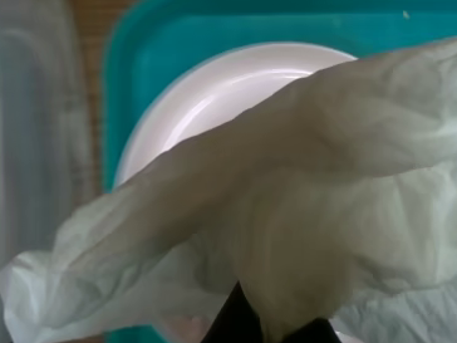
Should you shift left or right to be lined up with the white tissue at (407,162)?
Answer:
right
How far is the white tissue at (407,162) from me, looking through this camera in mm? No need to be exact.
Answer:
101
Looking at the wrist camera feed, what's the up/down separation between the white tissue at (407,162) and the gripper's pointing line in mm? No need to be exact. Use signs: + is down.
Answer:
-23
